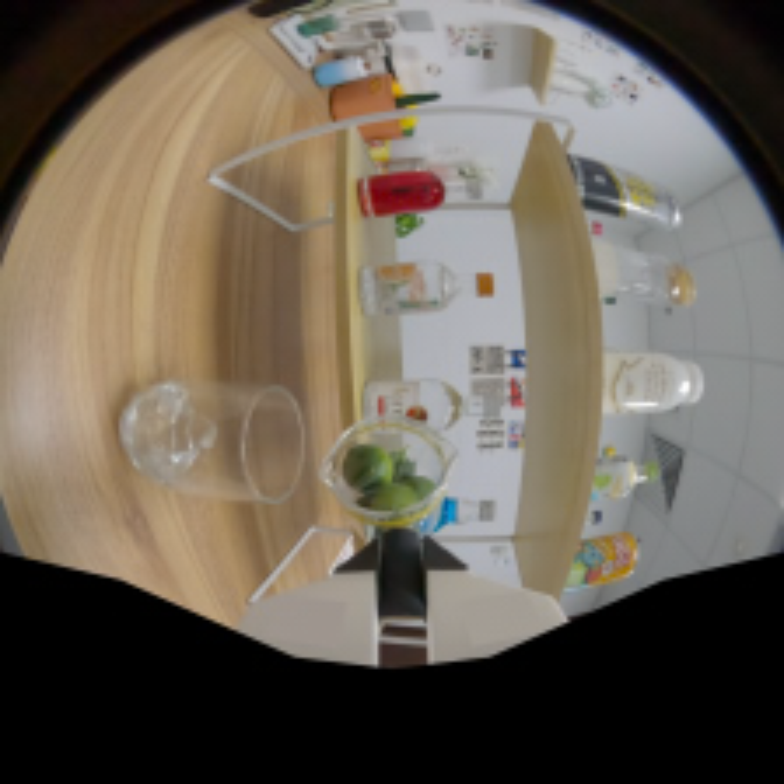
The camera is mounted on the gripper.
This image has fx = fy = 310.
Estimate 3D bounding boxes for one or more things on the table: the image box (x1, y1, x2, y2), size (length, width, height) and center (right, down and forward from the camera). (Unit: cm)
- clear drinking glass: [119, 382, 304, 504], [6.5, 6.0, 13.6], [-12.7, 2.9, 16.0] cm

